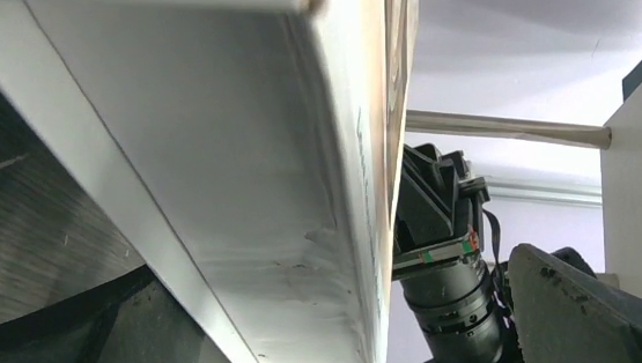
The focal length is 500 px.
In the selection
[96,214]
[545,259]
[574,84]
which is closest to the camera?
[545,259]

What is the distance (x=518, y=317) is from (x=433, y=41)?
1.593 ft

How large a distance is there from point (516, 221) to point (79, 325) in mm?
846

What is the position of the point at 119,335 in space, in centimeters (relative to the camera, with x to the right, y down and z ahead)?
(-3.6, 2.8, 9.4)

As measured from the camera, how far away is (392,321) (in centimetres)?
78.6

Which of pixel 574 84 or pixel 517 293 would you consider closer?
pixel 517 293

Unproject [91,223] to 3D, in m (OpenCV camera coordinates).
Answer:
(-0.087, 0.016, 0.200)

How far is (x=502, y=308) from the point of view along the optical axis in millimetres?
334

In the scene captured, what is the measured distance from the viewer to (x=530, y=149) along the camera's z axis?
0.75m

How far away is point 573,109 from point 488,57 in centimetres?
16.3

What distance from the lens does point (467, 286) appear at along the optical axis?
306 mm

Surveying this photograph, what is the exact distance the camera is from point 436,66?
0.61m

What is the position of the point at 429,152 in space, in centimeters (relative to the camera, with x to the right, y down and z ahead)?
(8.6, -2.3, 38.7)

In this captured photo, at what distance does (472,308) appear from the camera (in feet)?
1.02

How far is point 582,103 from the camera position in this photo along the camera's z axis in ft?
2.07

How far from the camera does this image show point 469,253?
274 millimetres

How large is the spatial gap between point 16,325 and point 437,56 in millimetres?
565

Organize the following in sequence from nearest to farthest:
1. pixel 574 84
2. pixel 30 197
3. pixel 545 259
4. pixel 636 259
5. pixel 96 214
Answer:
pixel 545 259 → pixel 30 197 → pixel 96 214 → pixel 636 259 → pixel 574 84

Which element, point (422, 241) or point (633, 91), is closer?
point (422, 241)

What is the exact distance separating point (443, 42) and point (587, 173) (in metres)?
0.40

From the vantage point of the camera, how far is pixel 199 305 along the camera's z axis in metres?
0.10

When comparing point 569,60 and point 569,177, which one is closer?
point 569,60

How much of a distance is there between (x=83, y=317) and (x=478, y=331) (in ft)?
0.92
